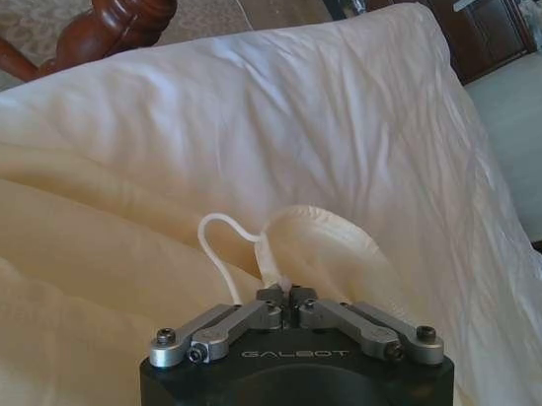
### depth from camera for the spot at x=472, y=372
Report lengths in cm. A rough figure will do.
about 59 centimetres

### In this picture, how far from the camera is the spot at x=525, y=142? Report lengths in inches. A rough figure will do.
about 122 inches

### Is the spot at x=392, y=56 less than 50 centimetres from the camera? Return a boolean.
false

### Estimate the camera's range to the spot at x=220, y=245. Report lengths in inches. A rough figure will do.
about 10 inches

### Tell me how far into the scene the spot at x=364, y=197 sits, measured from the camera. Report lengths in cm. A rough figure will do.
about 50 centimetres

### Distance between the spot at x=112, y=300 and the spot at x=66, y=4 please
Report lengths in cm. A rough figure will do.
about 113 centimetres

